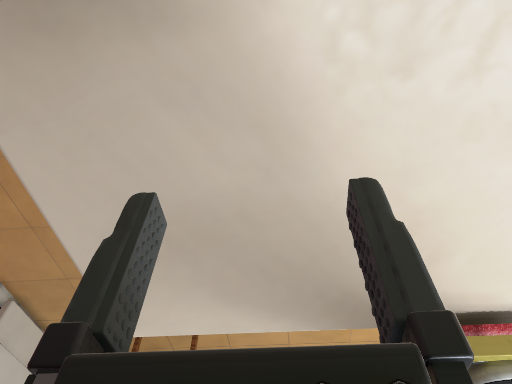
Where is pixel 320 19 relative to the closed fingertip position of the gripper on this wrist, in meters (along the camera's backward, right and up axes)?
(-0.145, 0.052, 0.140)

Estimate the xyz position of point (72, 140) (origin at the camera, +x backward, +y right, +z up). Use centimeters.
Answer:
(-34.9, -18.3, 5.1)

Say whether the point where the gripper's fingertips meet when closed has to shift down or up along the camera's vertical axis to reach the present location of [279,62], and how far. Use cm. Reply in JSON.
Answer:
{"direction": "up", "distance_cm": 11.4}

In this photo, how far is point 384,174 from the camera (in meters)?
0.369

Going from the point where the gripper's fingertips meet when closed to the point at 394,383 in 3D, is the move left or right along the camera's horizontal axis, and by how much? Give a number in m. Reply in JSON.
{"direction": "right", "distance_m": 0.025}

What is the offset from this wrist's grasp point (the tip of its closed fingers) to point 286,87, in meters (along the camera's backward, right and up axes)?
(-0.181, 0.028, 0.097)

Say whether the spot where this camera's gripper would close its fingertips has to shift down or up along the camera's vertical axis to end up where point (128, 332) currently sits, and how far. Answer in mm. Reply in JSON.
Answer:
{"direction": "down", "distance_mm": 35}

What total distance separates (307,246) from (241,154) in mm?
158

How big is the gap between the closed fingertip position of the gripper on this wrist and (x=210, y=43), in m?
0.206

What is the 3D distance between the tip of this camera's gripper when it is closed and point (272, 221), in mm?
286

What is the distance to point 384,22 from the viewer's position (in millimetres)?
276

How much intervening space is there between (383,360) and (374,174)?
0.327 metres

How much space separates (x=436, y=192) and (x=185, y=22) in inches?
12.07

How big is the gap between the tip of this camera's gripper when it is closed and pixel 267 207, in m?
0.271

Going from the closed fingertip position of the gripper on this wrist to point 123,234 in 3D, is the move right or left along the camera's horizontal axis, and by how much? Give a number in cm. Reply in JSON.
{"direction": "left", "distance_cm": 4.1}

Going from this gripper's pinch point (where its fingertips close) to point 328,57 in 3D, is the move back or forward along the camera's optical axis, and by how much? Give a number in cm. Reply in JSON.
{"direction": "forward", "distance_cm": 16.4}

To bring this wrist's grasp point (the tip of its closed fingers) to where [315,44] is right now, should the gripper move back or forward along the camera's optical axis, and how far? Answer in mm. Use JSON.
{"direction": "forward", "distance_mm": 157}

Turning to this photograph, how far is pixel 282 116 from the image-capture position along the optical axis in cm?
32.9

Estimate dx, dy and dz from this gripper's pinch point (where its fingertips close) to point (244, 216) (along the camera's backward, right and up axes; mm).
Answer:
(-280, -12, -25)

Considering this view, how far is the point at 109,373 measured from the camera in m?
0.066
